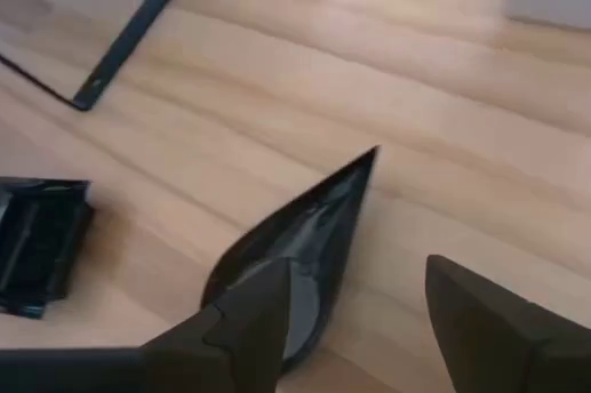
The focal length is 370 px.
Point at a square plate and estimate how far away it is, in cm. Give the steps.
Pixel: (21, 242)
Endpoints: (12, 313), (37, 178)
Apparent size = √((37 - 12)² + (313 - 178)²) = 137 px
Actual size ≈ 6.3 cm
Depth = focal length · actual size / apparent size = 370 · 6.3 / 137 = 17.0 cm
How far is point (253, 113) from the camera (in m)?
0.182
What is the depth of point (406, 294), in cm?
13.8
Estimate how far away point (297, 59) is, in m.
0.187
